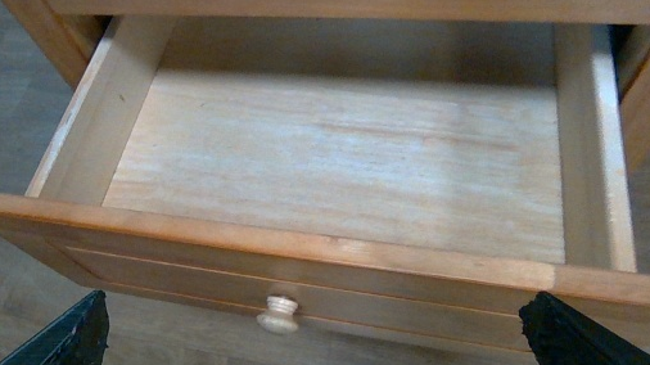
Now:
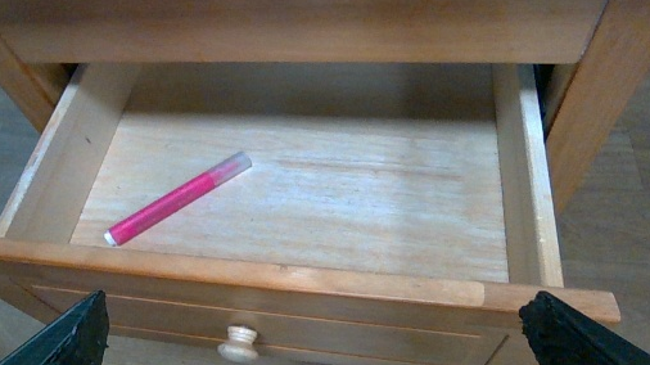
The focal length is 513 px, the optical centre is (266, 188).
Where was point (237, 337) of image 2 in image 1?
[277, 307]
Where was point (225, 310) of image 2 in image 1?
[267, 280]
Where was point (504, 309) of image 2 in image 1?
[575, 293]
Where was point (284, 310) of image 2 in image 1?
[330, 283]
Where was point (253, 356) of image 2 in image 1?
[294, 328]
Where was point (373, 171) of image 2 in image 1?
[420, 138]
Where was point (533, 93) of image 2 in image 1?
[608, 57]
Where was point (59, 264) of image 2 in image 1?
[96, 227]
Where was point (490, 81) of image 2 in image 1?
[552, 44]
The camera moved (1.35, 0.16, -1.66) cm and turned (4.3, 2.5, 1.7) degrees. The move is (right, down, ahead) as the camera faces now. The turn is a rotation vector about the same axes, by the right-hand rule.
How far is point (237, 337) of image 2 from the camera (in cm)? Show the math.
Match in image 1: (277, 307)
Lens distortion: small
Without the rotation = (277, 307) rotated by (-4.3, -2.5, -1.7) degrees = (259, 348)
Disparity in x = 259 - 237 = 22 px
Pixels from centre = 259 - 266 = -7 px
Depth = (focal length * move right - pixels from centre * move ahead) / disparity = (513 * 1.35 - (-7) * (-1.66)) / 22 = (692.55 - 11.62) / 22 = 680.93 / 22 = 31.0 cm
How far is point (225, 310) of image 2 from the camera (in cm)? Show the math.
Match in image 1: (267, 280)
Lens distortion: small
Without the rotation = (267, 280) rotated by (-4.3, -2.5, -1.7) degrees = (248, 321)
Disparity in x = 248 - 225 = 23 px
Pixels from centre = 248 - 266 = -18 px
Depth = (focal length * move right - pixels from centre * move ahead) / disparity = (513 * 1.35 - (-18) * (-1.66)) / 23 = (692.55 - 29.88) / 23 = 662.67 / 23 = 28.8 cm
